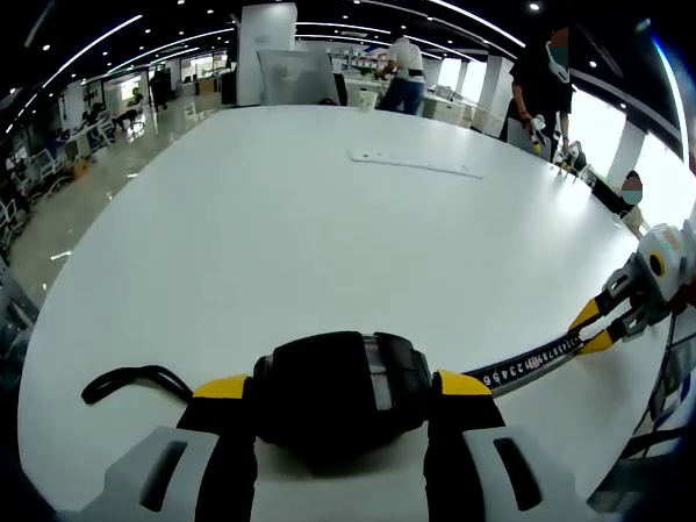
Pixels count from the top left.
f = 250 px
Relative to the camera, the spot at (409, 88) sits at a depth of 2.181 m.
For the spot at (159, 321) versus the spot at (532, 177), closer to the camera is the spot at (159, 321).
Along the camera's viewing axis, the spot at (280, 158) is 0.406 m out.
